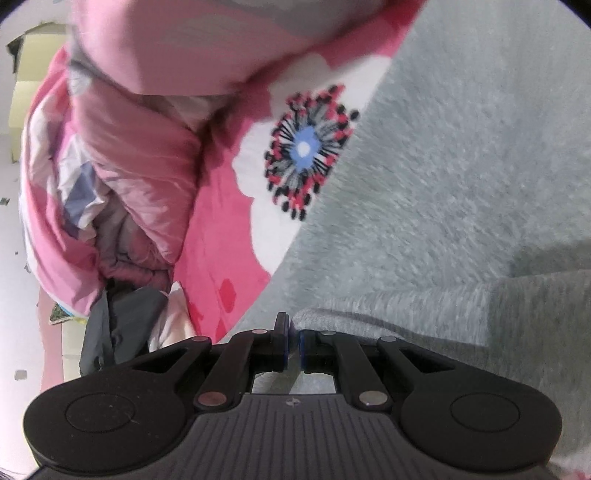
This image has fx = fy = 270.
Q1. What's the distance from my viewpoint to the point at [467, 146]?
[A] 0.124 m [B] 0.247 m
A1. A

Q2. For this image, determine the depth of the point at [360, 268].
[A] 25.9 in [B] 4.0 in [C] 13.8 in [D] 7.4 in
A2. D

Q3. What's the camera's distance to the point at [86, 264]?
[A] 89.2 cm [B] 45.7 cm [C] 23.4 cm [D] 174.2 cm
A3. B

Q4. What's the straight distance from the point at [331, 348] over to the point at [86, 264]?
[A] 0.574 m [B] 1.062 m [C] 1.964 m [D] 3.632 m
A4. A

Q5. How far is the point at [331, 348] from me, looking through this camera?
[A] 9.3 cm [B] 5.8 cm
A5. A

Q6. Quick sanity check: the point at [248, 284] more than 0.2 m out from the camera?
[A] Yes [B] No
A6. A

